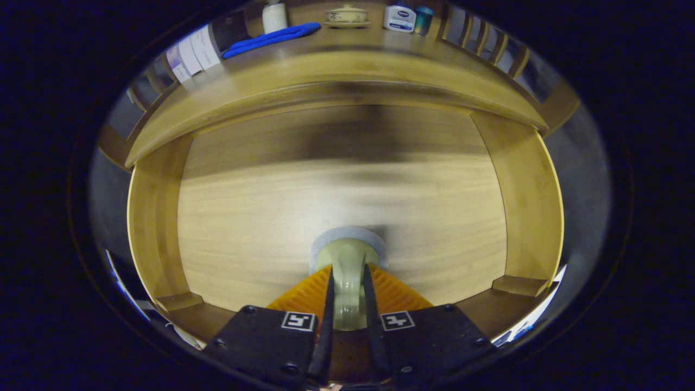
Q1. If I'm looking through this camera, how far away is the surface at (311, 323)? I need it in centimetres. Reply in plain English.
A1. The estimated depth of the surface at (311, 323) from the camera is 5.8 cm.

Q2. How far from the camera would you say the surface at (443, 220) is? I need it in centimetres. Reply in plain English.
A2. In this image, the depth of the surface at (443, 220) is roughly 17.7 cm.

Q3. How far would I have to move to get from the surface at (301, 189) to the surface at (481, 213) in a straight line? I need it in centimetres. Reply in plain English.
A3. The 3D distance between the surface at (301, 189) and the surface at (481, 213) comes to 22.4 cm.

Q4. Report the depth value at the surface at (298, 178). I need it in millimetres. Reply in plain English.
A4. In camera coordinates, the surface at (298, 178) has a depth of 191 mm.

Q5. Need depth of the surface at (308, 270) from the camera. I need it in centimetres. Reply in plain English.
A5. The camera sees the surface at (308, 270) at a depth of 16.4 cm.

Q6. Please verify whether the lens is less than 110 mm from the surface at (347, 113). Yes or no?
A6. No

